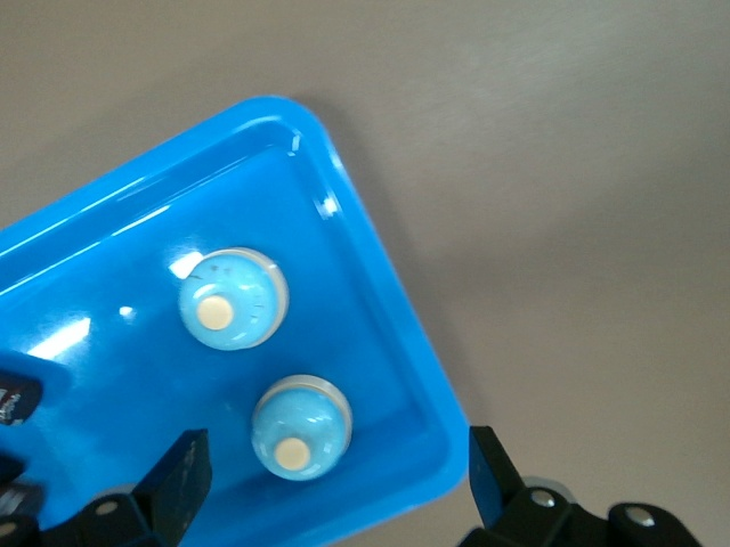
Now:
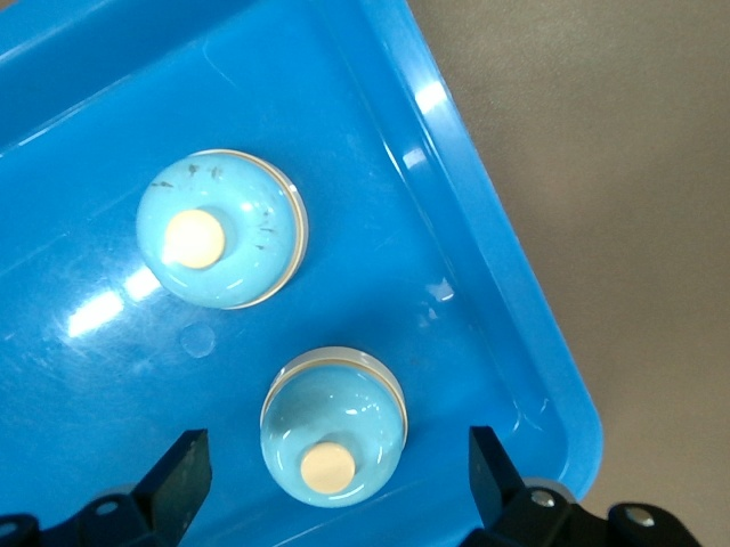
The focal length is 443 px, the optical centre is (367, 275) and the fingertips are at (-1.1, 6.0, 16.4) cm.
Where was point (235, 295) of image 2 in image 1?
[238, 343]
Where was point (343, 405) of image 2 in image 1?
[306, 414]
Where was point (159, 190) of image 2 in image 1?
[194, 280]
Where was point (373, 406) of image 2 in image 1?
[325, 416]
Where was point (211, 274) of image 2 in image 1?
[223, 332]
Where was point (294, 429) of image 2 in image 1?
[273, 429]
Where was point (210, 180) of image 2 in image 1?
[224, 276]
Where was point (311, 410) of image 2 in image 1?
[285, 417]
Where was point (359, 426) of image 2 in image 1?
[315, 429]
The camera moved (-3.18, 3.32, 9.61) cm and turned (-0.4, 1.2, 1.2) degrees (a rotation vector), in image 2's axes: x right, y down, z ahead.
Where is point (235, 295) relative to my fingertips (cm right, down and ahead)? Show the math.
Same point in image 1: (238, 343)
Lens distortion: small
Without the rotation = (238, 343) rotated by (0.4, -1.2, -1.2) degrees = (229, 343)
Shift in y = 343 - 295 = 48 px
Pixels from centre = 343 - 275 = 68 px
Depth = (focal length * move down - pixels from centre * move ahead) / shift = (443 * 3.32 - 68 * 9.61) / 48 = (1470.76 - 653.48) / 48 = 817.28 / 48 = 17.0 cm
Right of the camera = (x - centre x) * depth / focal length = (235 - 367) * 17.0 / 443 = -5.1 cm
Down from the camera = (y - centre y) * depth / focal length = (295 - 275) * 17.0 / 443 = 0.8 cm
From the fingertips = (right, down, depth) - fingertips = (-5.1, 0.8, 17.0) - (-1.1, 6.0, 16.4) = (-4.0, -5.2, 0.6) cm
Would the fingertips close on that exact spot? no
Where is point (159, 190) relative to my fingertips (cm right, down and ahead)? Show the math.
Same point in image 1: (194, 280)
Lens distortion: small
Without the rotation = (194, 280) rotated by (0.4, -1.2, -1.2) degrees = (183, 281)
Shift in y = 281 - 190 = 91 px
Pixels from centre = 281 - 275 = 6 px
Depth = (focal length * move down - pixels from centre * move ahead) / shift = (443 * 3.32 - 6 * 9.61) / 91 = (1470.76 - 57.66) / 91 = 1413.1 / 91 = 15.5 cm
Right of the camera = (x - centre x) * depth / focal length = (159 - 367) * 15.5 / 443 = -7.3 cm
Down from the camera = (y - centre y) * depth / focal length = (190 - 275) * 15.5 / 443 = -3.0 cm
From the fingertips = (right, down, depth) - fingertips = (-7.3, -3.0, 15.5) - (-1.1, 6.0, 16.4) = (-6.2, -9.0, -0.9) cm
Would the fingertips close on that exact spot? no
